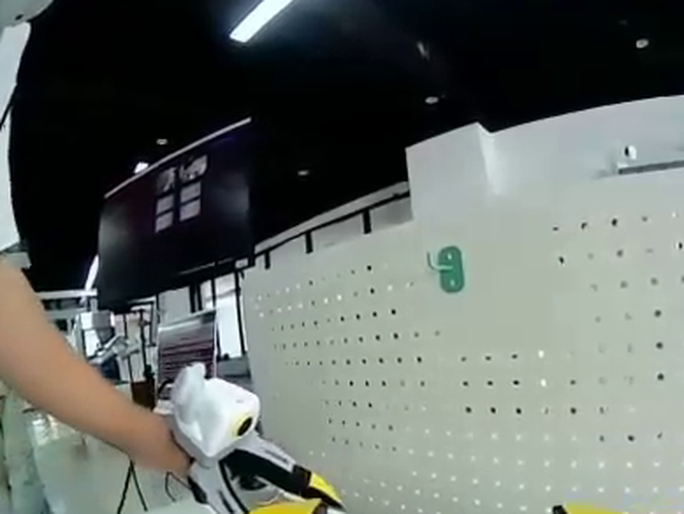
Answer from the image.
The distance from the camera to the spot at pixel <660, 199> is twenty-one centimetres.
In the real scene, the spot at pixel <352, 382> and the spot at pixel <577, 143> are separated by two hundred eighty centimetres, point to point.
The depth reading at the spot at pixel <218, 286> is six hundred seventy-eight centimetres.
